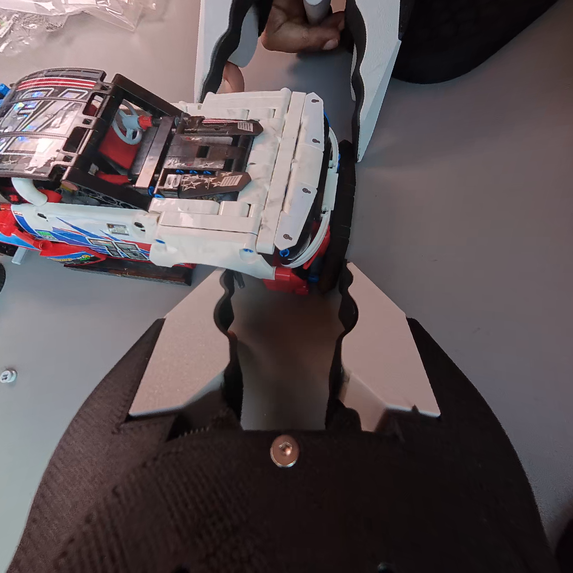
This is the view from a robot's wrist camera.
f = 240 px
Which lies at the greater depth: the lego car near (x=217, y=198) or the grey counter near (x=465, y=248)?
the grey counter

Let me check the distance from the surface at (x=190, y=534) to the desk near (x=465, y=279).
approximately 6.5 inches

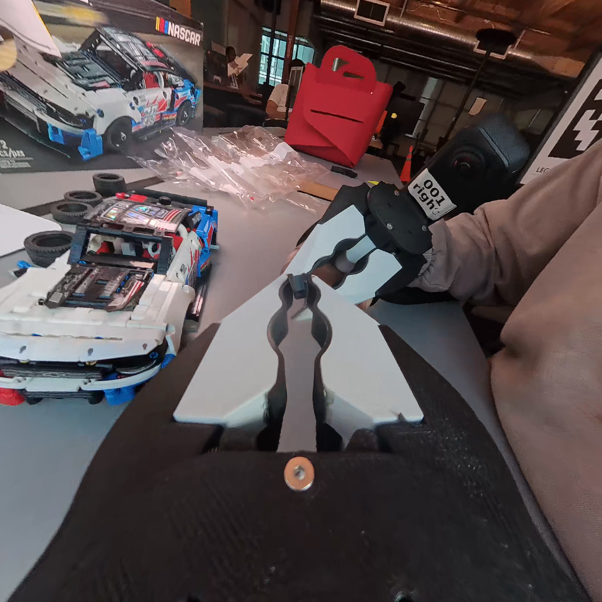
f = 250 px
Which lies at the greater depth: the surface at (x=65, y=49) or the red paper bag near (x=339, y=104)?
the red paper bag near (x=339, y=104)

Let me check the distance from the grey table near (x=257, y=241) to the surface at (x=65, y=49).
approximately 15.3 inches

